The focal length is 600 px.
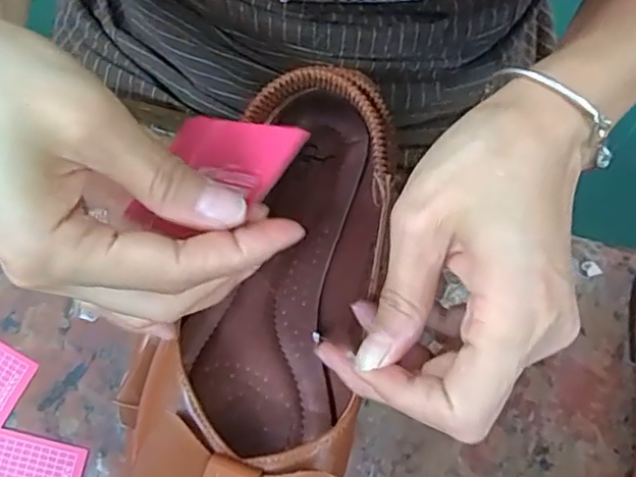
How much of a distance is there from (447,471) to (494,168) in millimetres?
210

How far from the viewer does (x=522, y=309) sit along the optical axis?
0.634 ft

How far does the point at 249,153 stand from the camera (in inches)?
8.86

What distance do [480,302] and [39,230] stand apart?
13.7 centimetres

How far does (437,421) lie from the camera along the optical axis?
0.653 feet

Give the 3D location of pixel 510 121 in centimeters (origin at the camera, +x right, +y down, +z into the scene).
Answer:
(6.7, -4.1, 21.6)

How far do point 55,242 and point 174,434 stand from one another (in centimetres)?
10.3

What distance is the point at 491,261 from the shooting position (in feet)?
0.653

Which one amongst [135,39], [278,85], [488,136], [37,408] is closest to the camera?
[488,136]

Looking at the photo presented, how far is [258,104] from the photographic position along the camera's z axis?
0.917 ft

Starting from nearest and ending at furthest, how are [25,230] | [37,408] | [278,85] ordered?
1. [25,230]
2. [278,85]
3. [37,408]

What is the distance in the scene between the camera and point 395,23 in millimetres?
357

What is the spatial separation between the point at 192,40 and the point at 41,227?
26.5cm

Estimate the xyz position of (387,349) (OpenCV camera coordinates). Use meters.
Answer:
(0.024, 0.039, 0.218)

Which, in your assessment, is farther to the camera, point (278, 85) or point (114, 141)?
point (278, 85)

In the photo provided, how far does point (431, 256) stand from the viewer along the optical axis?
0.215 metres

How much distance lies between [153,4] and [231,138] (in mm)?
208

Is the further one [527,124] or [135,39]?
[135,39]

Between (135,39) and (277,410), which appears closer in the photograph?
(277,410)

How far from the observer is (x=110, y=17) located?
41.6 cm

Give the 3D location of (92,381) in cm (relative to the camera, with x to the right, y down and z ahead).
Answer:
(-13.1, 8.3, 34.0)

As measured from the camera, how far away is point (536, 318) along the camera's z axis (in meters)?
0.193

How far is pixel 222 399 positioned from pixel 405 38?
238 mm
